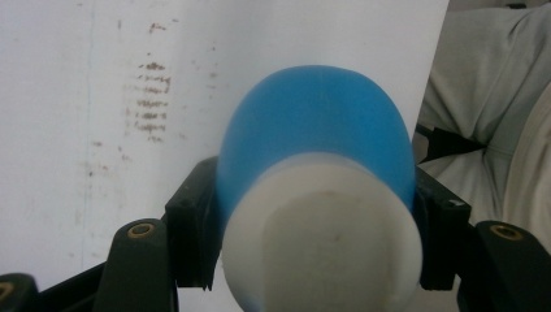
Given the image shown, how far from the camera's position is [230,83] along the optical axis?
25.0cm

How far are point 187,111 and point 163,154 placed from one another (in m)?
0.05

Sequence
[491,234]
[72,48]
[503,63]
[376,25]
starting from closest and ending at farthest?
1. [491,234]
2. [376,25]
3. [72,48]
4. [503,63]

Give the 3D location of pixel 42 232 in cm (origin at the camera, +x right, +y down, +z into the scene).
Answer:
(-24.2, 8.0, 29.1)

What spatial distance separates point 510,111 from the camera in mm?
352

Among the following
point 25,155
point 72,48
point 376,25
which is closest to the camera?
point 376,25

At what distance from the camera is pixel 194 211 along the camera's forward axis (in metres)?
0.07

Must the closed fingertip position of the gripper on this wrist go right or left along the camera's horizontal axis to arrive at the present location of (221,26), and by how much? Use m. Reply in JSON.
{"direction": "left", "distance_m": 0.056}

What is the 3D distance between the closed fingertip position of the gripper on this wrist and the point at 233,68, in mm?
166

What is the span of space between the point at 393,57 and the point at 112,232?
1.029 ft

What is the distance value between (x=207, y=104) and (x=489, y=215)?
1.234 feet

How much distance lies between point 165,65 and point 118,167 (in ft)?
0.35

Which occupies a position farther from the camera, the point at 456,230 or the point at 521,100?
the point at 521,100

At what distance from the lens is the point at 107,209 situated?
281mm

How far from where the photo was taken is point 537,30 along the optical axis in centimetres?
32.3

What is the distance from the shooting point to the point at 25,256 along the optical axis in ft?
0.98

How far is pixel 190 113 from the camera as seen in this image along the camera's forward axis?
25.7 centimetres

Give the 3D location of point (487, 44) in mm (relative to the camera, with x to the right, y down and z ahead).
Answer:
(258, -134, 337)

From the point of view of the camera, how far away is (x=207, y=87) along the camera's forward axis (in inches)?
9.93

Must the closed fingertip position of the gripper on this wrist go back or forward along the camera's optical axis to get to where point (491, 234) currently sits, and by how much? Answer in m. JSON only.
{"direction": "back", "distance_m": 0.047}

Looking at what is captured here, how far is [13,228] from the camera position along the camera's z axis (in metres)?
0.29

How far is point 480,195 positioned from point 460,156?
0.226 ft

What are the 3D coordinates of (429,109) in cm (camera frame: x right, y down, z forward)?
(22.2, -6.5, 40.1)

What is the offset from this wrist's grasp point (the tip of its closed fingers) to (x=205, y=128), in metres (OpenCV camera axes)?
(-0.073, -0.032, 0.146)

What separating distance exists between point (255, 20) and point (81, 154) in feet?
0.69

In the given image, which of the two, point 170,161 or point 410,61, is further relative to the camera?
point 170,161
